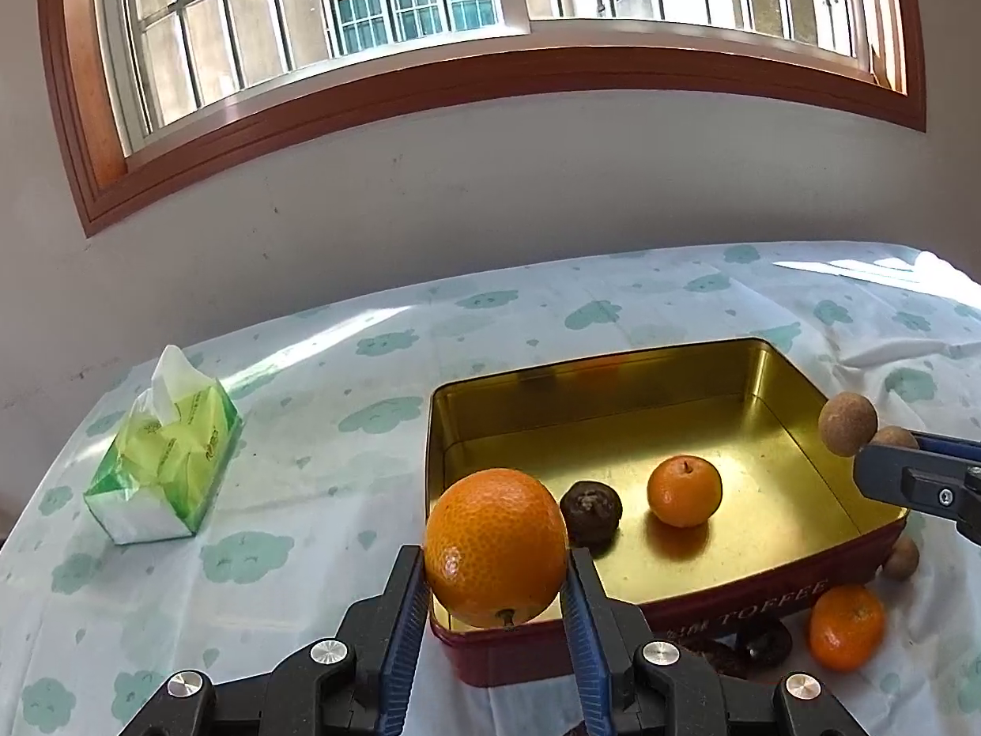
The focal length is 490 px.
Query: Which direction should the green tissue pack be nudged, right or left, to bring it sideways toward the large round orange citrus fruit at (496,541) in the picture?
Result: right
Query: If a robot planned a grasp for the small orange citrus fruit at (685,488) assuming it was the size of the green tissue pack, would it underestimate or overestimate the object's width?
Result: overestimate
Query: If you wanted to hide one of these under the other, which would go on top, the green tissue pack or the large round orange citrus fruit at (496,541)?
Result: the green tissue pack
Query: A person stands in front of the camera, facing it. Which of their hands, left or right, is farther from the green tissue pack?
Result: left
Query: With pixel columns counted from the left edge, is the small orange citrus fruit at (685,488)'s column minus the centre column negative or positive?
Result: positive
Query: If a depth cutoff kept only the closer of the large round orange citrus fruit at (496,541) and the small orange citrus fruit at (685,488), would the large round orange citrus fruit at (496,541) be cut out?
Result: no
